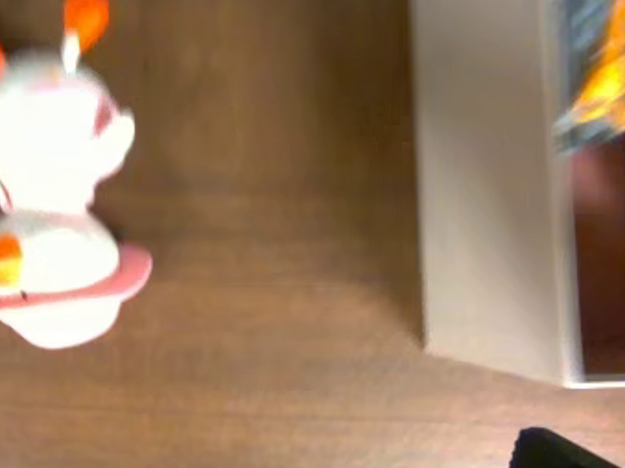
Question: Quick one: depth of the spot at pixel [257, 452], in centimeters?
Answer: Roughly 25.8 cm from the viewpoint.

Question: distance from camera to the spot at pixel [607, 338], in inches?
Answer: 12.0 in.

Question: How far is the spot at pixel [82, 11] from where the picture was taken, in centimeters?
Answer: 21.0 cm from the camera.

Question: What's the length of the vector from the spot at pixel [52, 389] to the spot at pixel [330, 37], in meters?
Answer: I get 0.199 m.

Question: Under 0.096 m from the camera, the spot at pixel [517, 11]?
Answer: nope

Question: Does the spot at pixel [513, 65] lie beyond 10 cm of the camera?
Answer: yep

